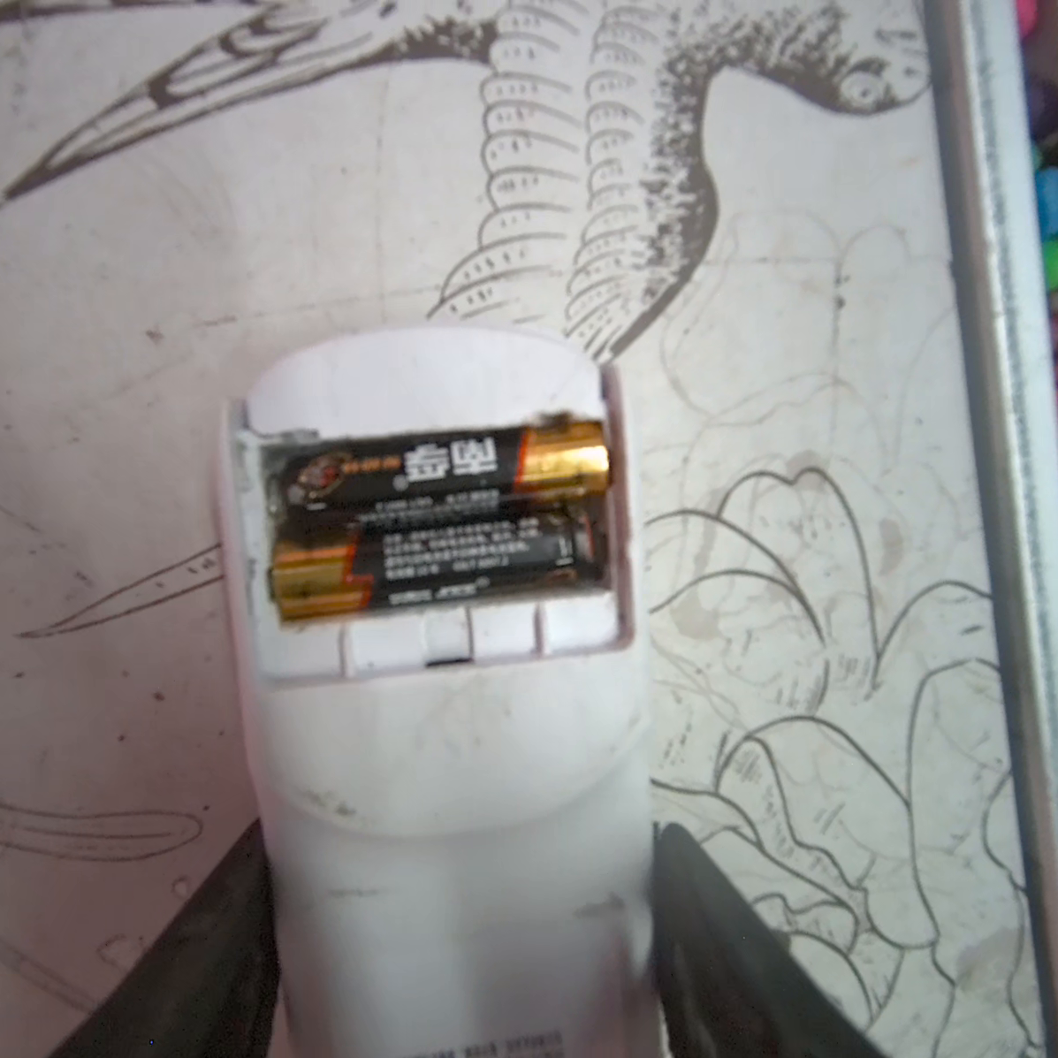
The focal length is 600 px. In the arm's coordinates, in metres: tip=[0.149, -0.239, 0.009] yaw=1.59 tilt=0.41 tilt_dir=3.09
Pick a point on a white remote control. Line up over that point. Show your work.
White remote control: at (451, 780)
Spot straight below the gripper: (462, 863)
Gap right in the image ≈ -0.002 m
Gap up in the image ≈ 0.020 m
Image right, in the arm's axes = (cos(yaw), sin(yaw)) = (cos(1.59), sin(1.59)) = (-0.019, 1.000)
Image up, in the arm's axes = (-sin(yaw), cos(yaw)) = (-1.000, -0.019)
Move = gap right · image right + gap up · image up = -0.002 · (-0.019, 1.000) + 0.020 · (-1.000, -0.019) = (-0.020, -0.002) m
New position = tip + move = (0.149, -0.239) + (-0.020, -0.002) = (0.129, -0.241) m
Distance to move = √((-0.020)² + (-0.002)²) = 0.02010 m
Already lined up (within 0.02 m)? 0.02010 ≥ 0.02, so no
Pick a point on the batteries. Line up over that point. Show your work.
Batteries: at (437, 524)
Spot straight below the gripper: (462, 863)
Gap right in the image ≈ -0.003 m
Gap up in the image ≈ 0.051 m
Image right, in the arm's axes = (cos(yaw), sin(yaw)) = (cos(1.59), sin(1.59)) = (-0.019, 1.000)
Image up, in the arm's axes = (-sin(yaw), cos(yaw)) = (-1.000, -0.019)
Move = gap right · image right + gap up · image up = -0.003 · (-0.019, 1.000) + 0.051 · (-1.000, -0.019) = (-0.051, -0.004) m
New position = tip + move = (0.149, -0.239) + (-0.051, -0.004) = (0.098, -0.243) m
Distance to move = √((-0.051)² + (-0.004)²) = 0.051 m
Already lined up (within 0.02 m)? 0.051 ≥ 0.02, so no
